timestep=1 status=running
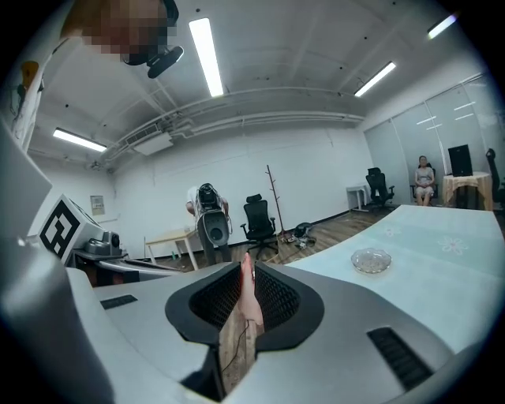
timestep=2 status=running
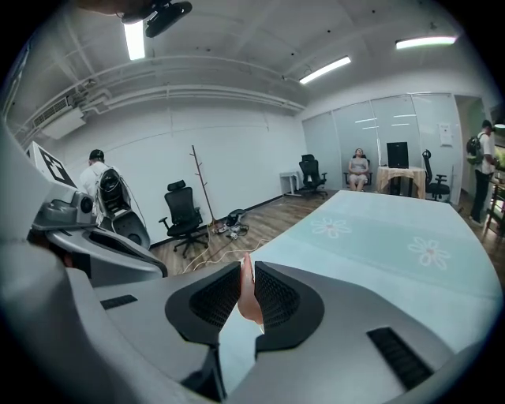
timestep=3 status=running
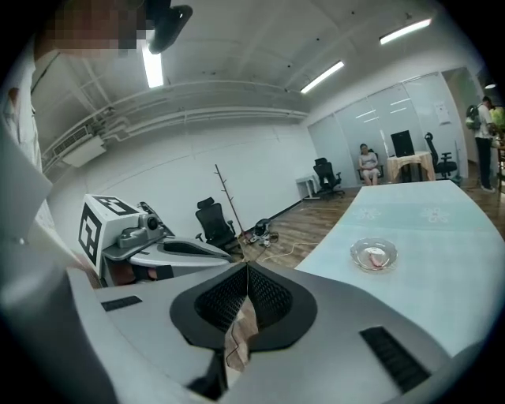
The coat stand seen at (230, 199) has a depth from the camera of 2.33 m.
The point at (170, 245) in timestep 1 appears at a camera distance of 2.59 m.
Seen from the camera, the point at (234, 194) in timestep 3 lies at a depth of 2.52 m.
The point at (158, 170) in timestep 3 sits 1.88 m from the camera.
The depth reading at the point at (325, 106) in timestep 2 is 2.42 m.
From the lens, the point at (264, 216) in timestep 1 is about 2.30 m away.
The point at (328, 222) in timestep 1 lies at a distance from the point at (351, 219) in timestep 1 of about 0.53 m.
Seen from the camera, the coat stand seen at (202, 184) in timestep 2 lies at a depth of 2.09 m.
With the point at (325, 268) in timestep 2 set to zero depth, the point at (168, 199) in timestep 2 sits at 1.49 m.
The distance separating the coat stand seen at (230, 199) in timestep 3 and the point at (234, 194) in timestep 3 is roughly 0.22 m.
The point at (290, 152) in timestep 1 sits 2.63 m from the camera.
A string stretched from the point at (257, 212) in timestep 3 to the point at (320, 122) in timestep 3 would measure 3.35 m.
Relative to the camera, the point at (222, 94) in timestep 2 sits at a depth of 1.79 m.
